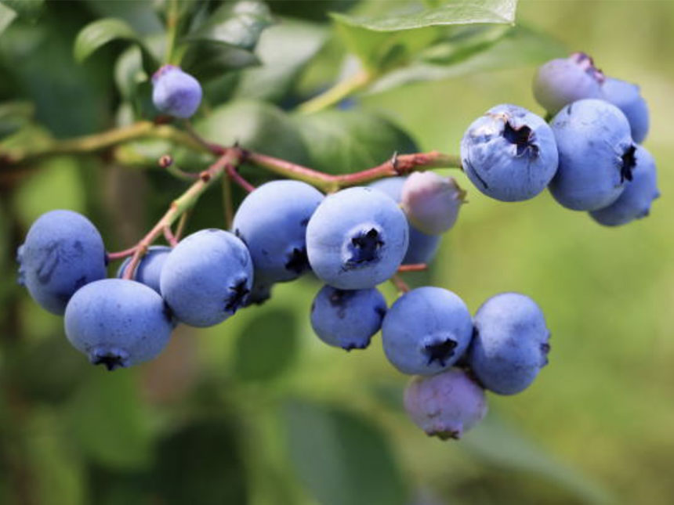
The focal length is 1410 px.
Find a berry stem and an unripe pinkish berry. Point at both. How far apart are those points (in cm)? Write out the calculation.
Berry stem: at (355, 178), depth ≈ 20.7 cm
Unripe pinkish berry: at (445, 403), depth ≈ 20.9 cm
Gap in the image plane ≈ 3.6 cm
Depth gap = 20.9 - 20.7 = 0.2 cm
Straight-line distance = √(gap in the image plane² + depth gap²) = √(3.6² + 0.2²) = 3.6 cm
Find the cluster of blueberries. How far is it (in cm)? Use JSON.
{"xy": [361, 250], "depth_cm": 19.3}
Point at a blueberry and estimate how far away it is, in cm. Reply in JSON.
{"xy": [592, 155], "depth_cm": 19.8}
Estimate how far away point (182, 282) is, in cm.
19.5
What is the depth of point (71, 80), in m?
0.283
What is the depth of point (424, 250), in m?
0.226
